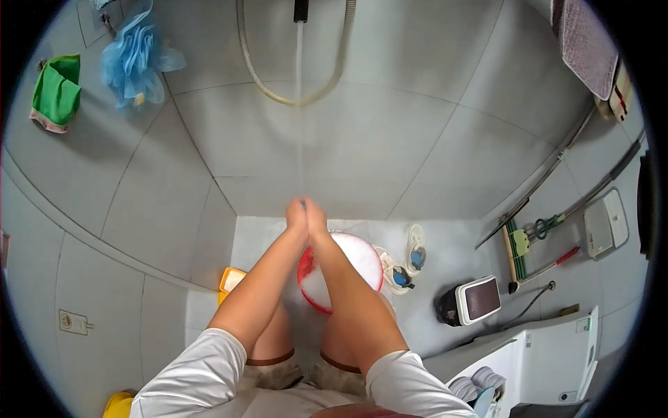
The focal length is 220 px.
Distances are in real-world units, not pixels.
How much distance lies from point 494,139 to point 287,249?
750mm

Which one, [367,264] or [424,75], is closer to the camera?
[424,75]

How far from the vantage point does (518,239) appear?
0.74m

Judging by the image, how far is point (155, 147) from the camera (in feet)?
1.36

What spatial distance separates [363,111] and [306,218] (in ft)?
1.06

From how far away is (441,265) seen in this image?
38.22 inches

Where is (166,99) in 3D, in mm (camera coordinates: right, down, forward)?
(-429, -283, 405)

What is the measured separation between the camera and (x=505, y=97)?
0.40m

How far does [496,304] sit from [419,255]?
48.9 cm

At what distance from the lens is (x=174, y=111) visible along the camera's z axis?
458 mm

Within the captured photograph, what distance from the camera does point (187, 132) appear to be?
54.2cm

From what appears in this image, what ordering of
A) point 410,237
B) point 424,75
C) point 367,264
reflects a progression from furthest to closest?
point 410,237 > point 367,264 > point 424,75

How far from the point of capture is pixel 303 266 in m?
0.86

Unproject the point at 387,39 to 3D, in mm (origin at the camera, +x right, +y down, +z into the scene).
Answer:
(135, -368, 360)

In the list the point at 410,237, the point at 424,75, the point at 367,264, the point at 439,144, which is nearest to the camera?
the point at 424,75

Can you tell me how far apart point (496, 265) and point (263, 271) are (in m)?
1.27

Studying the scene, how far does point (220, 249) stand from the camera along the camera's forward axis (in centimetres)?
82.3

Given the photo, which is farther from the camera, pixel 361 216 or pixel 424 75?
pixel 361 216

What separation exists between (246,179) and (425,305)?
38.95 inches

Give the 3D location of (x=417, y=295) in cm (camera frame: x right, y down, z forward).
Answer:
(44.1, 43.6, 90.1)

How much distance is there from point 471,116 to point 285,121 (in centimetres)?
55.7

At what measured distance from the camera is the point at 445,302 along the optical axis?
76.8 cm
